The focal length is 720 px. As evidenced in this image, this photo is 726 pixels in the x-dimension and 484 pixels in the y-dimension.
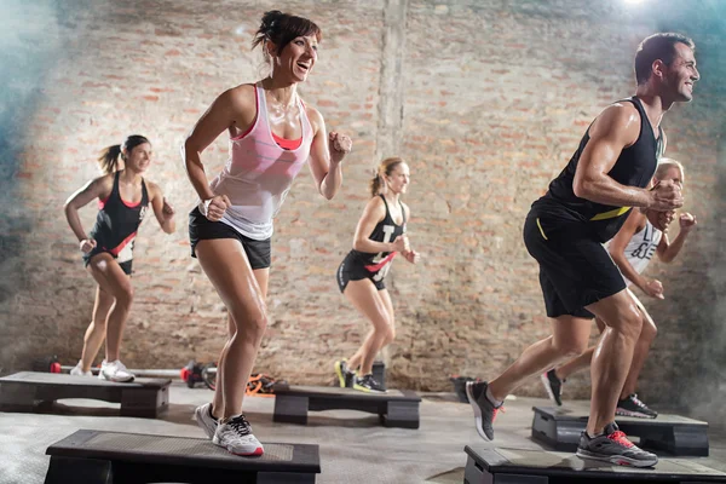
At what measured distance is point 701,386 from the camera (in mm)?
7457

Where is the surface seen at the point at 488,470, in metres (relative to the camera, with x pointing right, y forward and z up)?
(0.52, 2.99, -0.95)

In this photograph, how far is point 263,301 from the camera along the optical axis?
3.00 metres

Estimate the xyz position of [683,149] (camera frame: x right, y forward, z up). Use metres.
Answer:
(3.43, 7.65, 0.99)

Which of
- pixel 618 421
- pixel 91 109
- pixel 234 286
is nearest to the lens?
pixel 234 286

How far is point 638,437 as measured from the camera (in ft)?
17.3

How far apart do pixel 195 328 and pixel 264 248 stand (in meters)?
4.26

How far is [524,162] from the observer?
754 cm

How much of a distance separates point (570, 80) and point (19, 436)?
244 inches

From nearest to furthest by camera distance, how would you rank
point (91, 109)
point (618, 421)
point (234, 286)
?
point (234, 286)
point (618, 421)
point (91, 109)

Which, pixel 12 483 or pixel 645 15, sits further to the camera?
pixel 645 15

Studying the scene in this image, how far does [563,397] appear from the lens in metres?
7.39

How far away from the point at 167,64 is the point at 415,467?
516 cm

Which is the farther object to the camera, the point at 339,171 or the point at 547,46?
the point at 547,46

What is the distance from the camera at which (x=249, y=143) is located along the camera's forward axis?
2.98m

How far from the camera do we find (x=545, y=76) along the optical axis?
25.0 ft

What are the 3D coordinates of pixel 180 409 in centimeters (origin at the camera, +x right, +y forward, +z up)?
(-136, 534, -125)

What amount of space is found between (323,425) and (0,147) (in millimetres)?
4542

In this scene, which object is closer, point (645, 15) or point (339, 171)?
point (339, 171)

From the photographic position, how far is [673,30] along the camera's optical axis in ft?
25.2

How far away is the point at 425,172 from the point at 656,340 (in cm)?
300

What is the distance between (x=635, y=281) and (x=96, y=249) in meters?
3.88

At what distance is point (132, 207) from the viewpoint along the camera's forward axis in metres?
5.54
